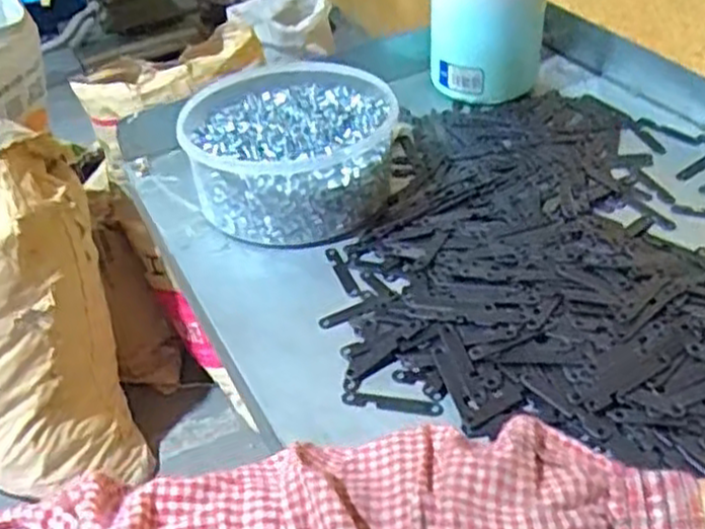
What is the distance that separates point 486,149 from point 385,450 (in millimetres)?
345

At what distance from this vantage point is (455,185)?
0.566 metres

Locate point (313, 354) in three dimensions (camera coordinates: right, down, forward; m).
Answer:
(-0.022, 0.051, 0.450)

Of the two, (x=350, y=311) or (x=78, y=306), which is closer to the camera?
(x=350, y=311)

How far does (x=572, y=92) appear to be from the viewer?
681 mm

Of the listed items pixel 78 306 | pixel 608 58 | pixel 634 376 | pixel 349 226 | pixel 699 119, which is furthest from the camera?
pixel 78 306

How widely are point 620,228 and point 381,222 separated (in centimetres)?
15.3

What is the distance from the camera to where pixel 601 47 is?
2.322 ft

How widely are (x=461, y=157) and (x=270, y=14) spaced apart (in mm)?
1833

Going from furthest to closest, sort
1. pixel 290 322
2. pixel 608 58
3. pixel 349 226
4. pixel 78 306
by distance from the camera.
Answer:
1. pixel 78 306
2. pixel 608 58
3. pixel 349 226
4. pixel 290 322

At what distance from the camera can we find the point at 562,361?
1.382 feet

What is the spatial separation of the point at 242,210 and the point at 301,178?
0.157ft

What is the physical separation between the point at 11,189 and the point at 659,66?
34.31 inches

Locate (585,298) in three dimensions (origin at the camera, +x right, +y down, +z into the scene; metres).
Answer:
(0.131, 0.019, 0.451)

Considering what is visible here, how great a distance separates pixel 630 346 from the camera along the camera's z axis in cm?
42.0

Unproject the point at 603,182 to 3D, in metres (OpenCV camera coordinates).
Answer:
(0.174, -0.057, 0.559)

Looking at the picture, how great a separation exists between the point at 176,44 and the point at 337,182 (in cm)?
229.0

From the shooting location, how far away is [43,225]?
113.0 centimetres

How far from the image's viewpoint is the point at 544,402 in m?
0.405

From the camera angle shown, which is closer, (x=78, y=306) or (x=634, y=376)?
(x=634, y=376)

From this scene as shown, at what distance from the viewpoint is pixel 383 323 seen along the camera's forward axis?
0.458 metres

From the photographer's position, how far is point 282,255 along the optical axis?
20.66 inches

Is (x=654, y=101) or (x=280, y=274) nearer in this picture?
(x=280, y=274)
